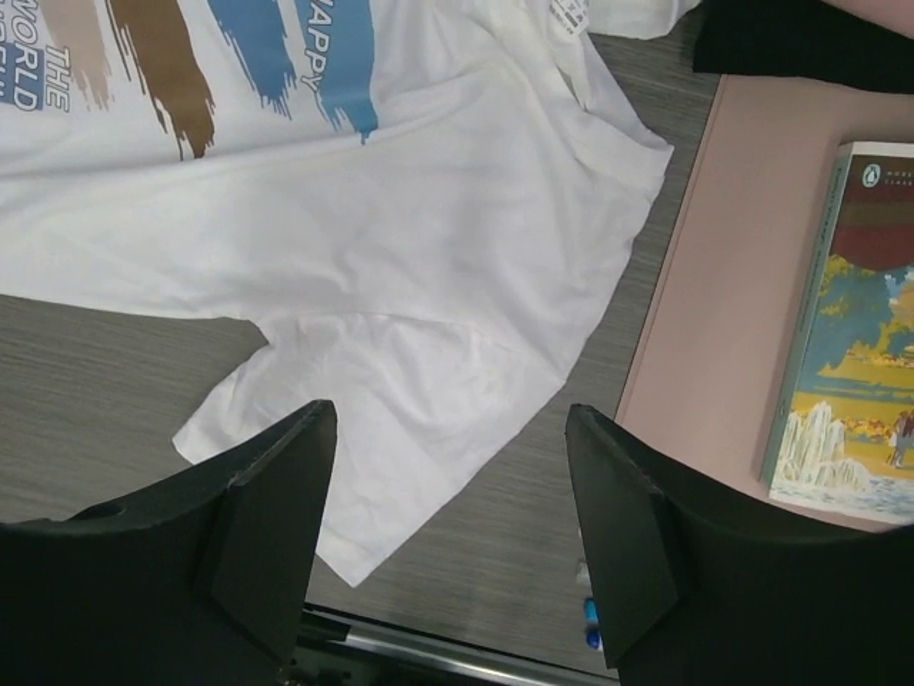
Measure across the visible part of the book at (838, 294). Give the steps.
True size ≈ 19.2 cm
Opposite edges: (838, 157), (838, 510)
Apparent size = 510 − 157 = 353 px
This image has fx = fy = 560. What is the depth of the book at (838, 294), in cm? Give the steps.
Depth = focal length × true size ÷ apparent size = 560 × 19.2 ÷ 353 = 30.5 cm
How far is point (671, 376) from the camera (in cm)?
33.2
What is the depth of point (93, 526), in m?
0.056
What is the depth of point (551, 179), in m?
0.300
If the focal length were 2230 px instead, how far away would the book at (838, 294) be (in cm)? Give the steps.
Depth = focal length × true size ÷ apparent size = 2230 × 19.2 ÷ 353 = 121.3 cm
